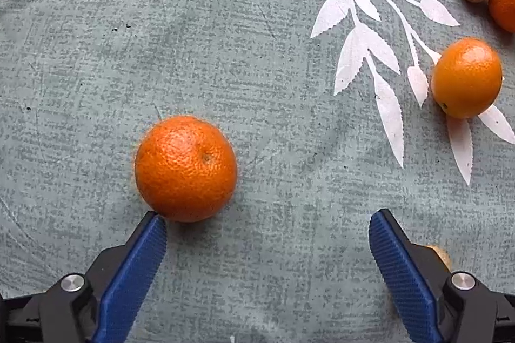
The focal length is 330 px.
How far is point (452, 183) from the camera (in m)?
0.15
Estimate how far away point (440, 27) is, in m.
0.18
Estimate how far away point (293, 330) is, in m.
0.13
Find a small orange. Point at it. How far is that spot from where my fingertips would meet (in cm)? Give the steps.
Where the fingertips would meet: pixel (267, 214), depth ≈ 13.1 cm
Small orange: pixel (185, 159), depth ≈ 11.2 cm
Ahead = object depth − fingertip depth = 11.2 − 13.1 = -1.9 cm
Right of the fingertips ≈ -2.8 cm
Down from the fingertips ≈ -2.4 cm
Straight-line distance = √(ahead² + right² + down²) = √((-1.9)² + (-2.8)² + (-2.4)²) = 4.1 cm
